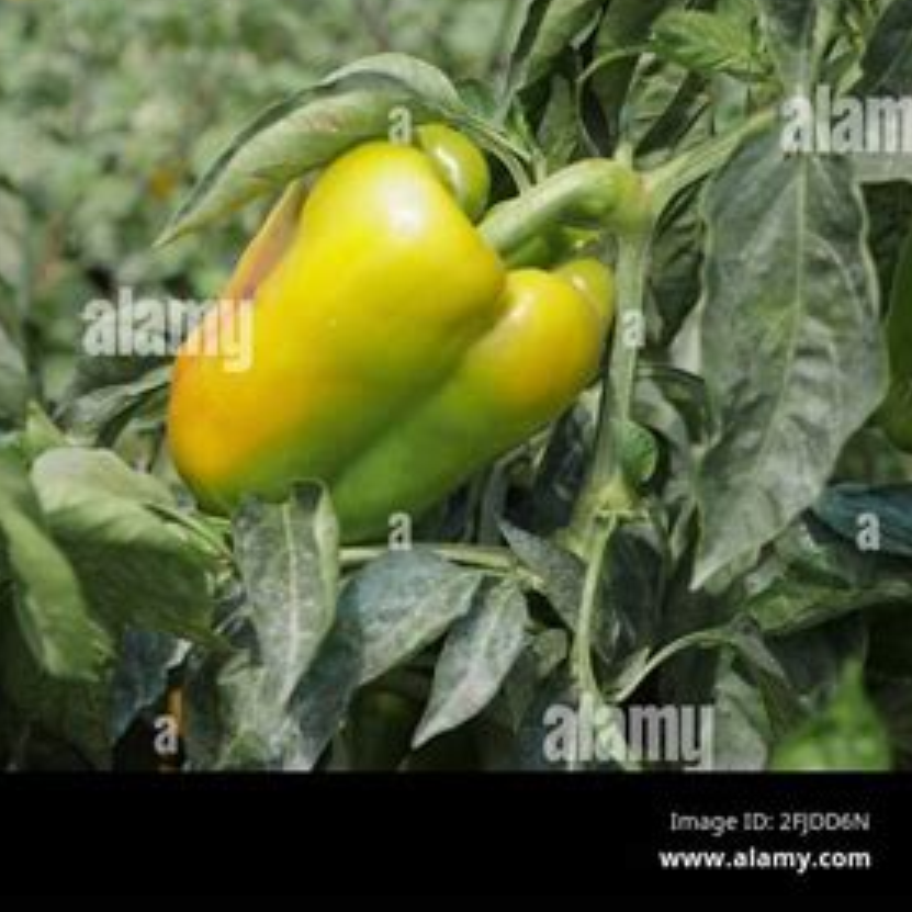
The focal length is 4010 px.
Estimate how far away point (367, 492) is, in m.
0.980
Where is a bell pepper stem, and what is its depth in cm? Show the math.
Location: (571, 205)
Endpoints: (479, 228), (640, 186)
Apparent size = √((640 − 479)² + (228 − 186)²) = 166 px
Actual size ≈ 4.0 cm
Distance from the camera = focal length × actual size ÷ apparent size = 4010 × 4.0 ÷ 166 = 96.6 cm
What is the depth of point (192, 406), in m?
0.991
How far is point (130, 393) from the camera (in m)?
1.037
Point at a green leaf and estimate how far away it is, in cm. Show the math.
Location: (781, 340)
Endpoints: (752, 551), (801, 156)
Apparent size = √((801 − 752)² + (551 − 156)²) = 398 px
Actual size ≈ 8.8 cm
Distance from the camera = focal length × actual size ÷ apparent size = 4010 × 8.8 ÷ 398 = 88.7 cm
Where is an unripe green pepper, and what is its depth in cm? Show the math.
Location: (383, 344)
Endpoints: (176, 462), (607, 189)
Apparent size = √((607 − 176)² + (462 − 189)²) = 510 px
Actual size ≈ 12.3 cm
Distance from the camera = focal length × actual size ÷ apparent size = 4010 × 12.3 ÷ 510 = 96.7 cm
